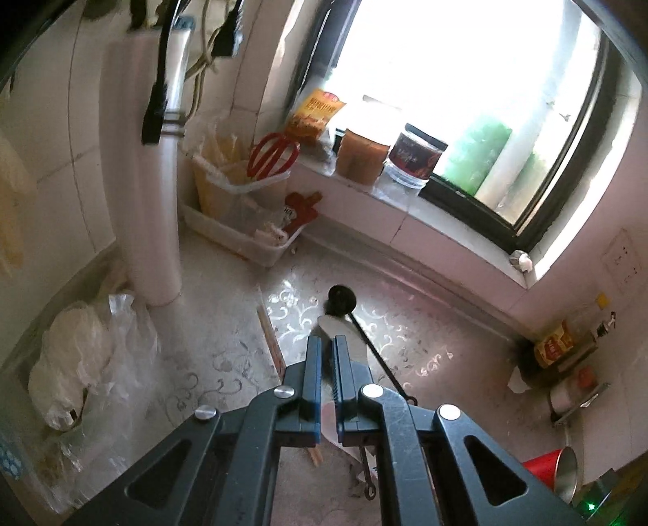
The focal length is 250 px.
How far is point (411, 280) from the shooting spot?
0.44 metres

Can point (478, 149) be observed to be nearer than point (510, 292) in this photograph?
No

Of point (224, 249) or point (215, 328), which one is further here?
point (224, 249)

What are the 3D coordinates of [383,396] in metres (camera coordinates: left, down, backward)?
(-0.020, 0.044, -0.074)

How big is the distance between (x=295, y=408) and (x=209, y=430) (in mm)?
30

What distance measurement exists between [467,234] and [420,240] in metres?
0.11

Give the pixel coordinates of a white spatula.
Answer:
(352, 345)

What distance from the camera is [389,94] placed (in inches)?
16.30

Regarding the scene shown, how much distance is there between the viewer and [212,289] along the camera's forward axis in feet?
1.04

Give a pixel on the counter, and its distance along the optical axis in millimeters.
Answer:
[426,345], 357 millimeters

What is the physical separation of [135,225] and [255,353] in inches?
7.63

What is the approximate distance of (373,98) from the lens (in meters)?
0.32

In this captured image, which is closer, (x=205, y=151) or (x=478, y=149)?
(x=205, y=151)

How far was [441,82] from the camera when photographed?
365 millimetres

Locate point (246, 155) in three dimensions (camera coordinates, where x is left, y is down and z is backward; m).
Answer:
(0.131, -0.187, -0.389)

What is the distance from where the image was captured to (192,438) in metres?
0.05

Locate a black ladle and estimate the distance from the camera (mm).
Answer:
(342, 300), 345 mm

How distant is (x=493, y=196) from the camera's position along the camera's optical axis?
1.860ft

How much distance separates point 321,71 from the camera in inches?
14.95

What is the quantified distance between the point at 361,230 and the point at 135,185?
1.154ft

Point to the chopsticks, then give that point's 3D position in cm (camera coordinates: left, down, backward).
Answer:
(270, 337), at (6.7, 9.2, -29.5)
